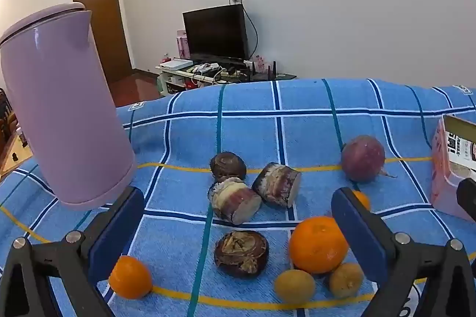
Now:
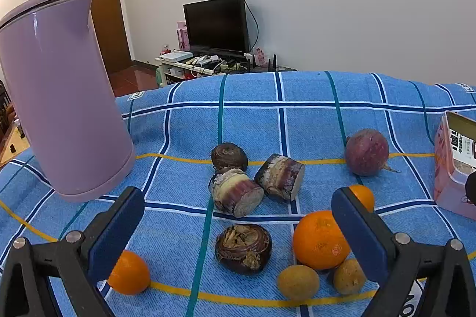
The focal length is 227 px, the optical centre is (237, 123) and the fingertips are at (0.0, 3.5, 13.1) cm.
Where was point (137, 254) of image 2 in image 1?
[140, 260]
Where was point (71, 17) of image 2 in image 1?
[72, 31]
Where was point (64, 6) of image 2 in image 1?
[64, 20]
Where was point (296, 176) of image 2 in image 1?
[292, 184]
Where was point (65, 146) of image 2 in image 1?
[69, 156]
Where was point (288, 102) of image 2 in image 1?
[285, 111]
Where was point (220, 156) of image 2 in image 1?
[219, 165]
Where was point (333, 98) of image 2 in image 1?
[330, 105]
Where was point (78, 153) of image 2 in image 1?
[81, 162]
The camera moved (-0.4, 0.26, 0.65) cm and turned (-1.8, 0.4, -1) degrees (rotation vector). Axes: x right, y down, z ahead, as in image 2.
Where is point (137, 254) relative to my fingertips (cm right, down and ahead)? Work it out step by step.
Same point in image 1: (140, 260)
Lens distortion: too large to triangulate
Estimated depth ≈ 15.7 cm
Right of the camera ≈ -8.5 cm
Down from the camera ≈ 11.2 cm
Offset = (right, down, depth) - fingertips = (-8.5, 11.2, 15.7) - (0.0, 3.5, 13.1) = (-8.5, 7.7, 2.6) cm
If I closed now, would that point be between the fingertips? no
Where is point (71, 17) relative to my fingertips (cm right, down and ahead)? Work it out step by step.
Same point in image 1: (72, 31)
Lens distortion: too large to triangulate
Estimated depth ≈ 15.4 cm
Right of the camera ≈ -15.7 cm
Down from the camera ≈ -10.1 cm
Offset = (right, down, depth) - fingertips = (-15.7, -10.1, 15.4) - (0.0, 3.5, 13.1) = (-15.7, -13.6, 2.3) cm
If I closed now, would that point be between the fingertips? no
